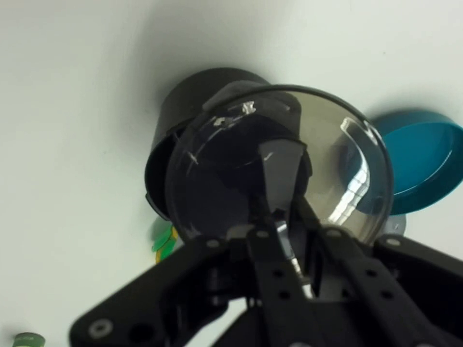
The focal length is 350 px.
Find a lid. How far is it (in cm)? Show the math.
Position in the image: (263, 148)
Edges: (170, 159), (389, 165)
Size in the image = sqrt((389 - 170)^2 + (165 - 159)^2) = 219 px
Real size: about 10.4 cm
Depth = focal length * real size / size in the image = 350 * 10.4 / 219 = 16.6 cm
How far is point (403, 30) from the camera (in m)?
0.270
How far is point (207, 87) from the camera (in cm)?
25.1
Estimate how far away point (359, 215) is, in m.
0.176
